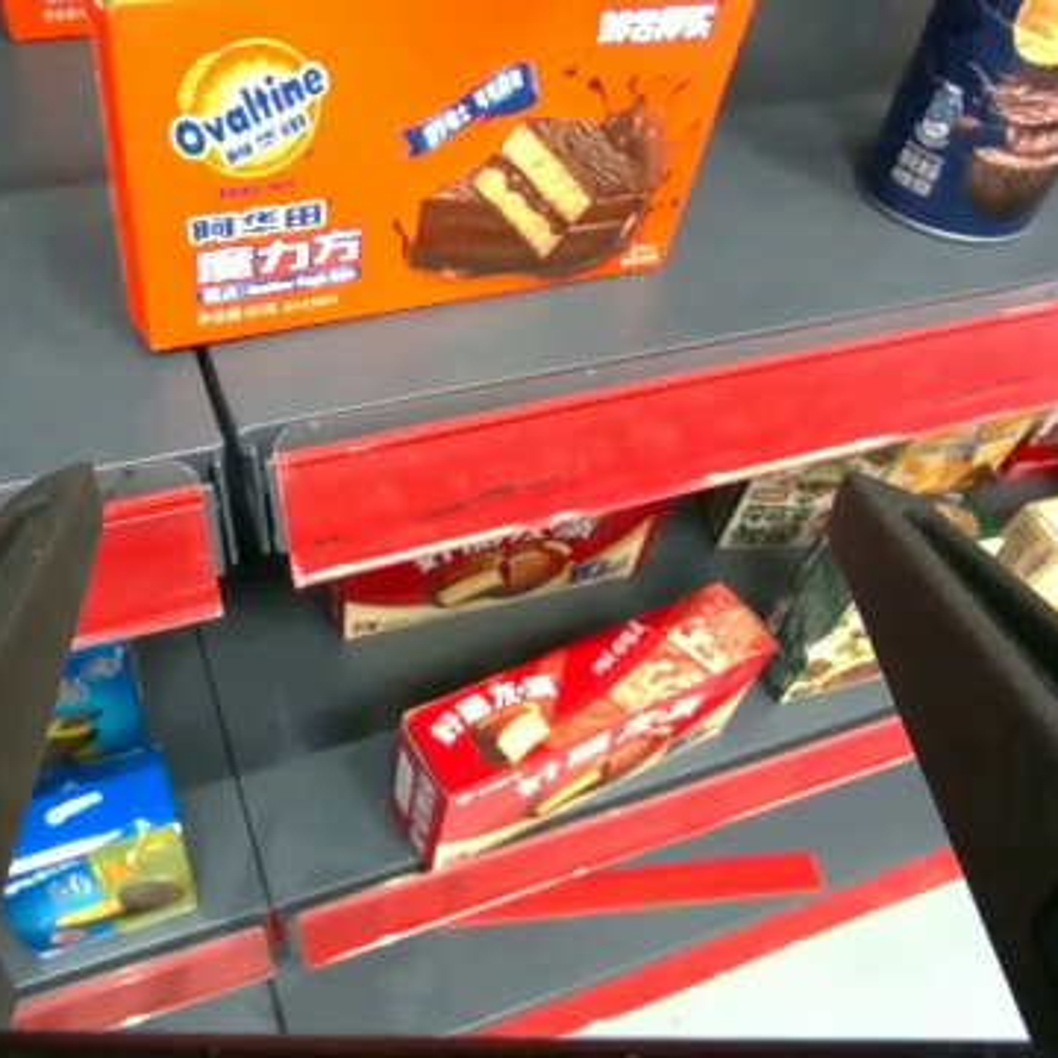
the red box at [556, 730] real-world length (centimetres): 24.8
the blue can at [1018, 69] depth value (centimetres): 29.7
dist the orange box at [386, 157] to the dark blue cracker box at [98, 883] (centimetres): 40.0
